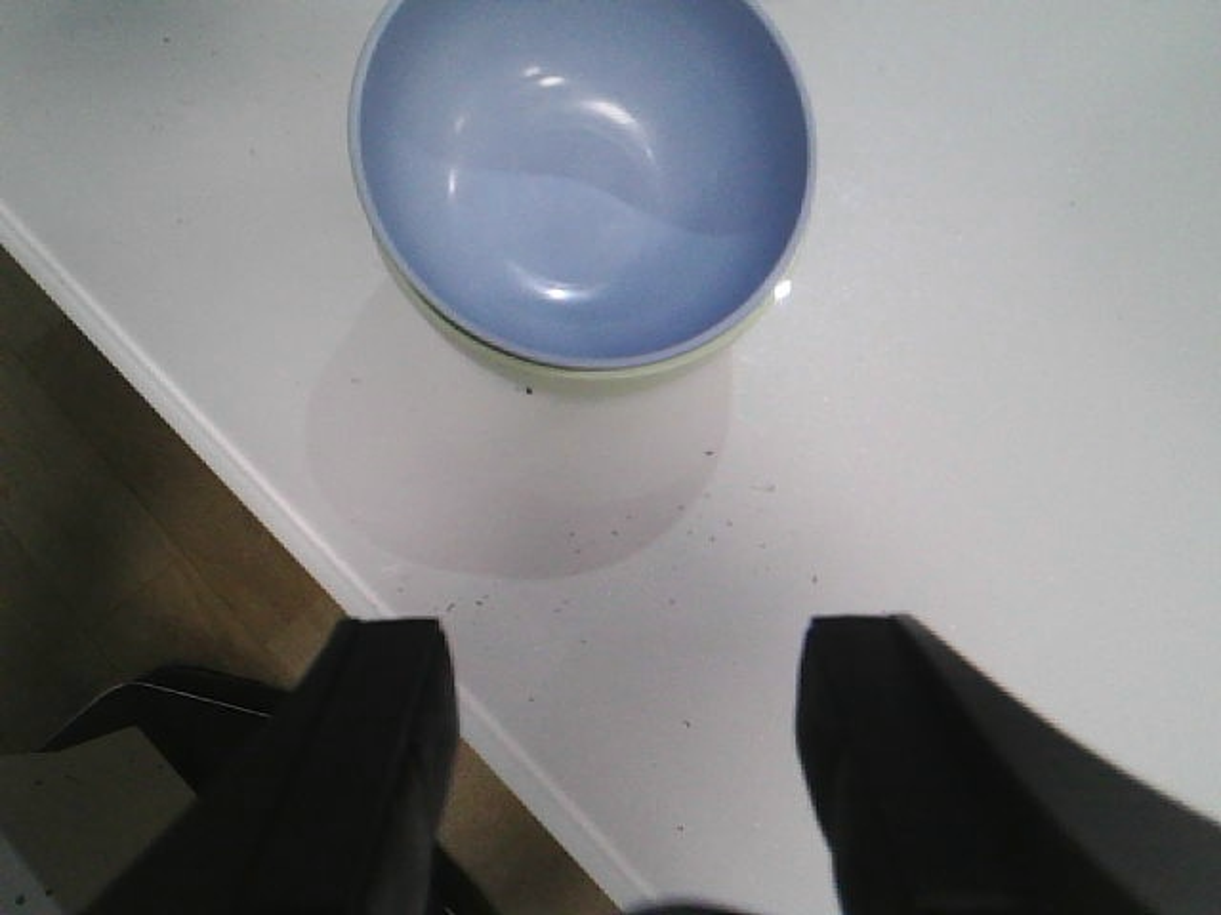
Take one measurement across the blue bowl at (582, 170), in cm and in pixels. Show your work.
Physical span ≈ 13.2 cm
Opposite edges: (357, 184), (811, 184)
Span in pixels = 811 − 357 = 454 px
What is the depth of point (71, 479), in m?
1.029
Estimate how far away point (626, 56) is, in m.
0.316
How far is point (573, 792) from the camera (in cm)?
27.7
